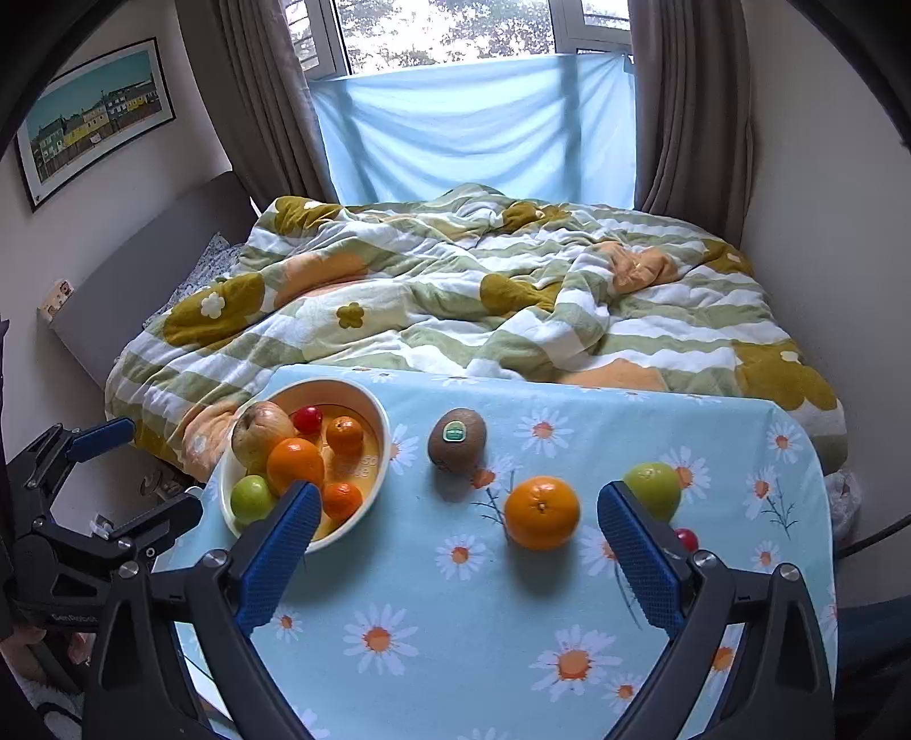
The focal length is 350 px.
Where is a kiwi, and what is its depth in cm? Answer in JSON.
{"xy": [456, 440], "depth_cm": 29.8}
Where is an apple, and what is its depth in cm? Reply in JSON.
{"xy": [263, 425], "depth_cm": 29.8}
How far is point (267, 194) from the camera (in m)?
1.25
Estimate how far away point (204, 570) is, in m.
0.06
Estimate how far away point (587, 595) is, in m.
0.23
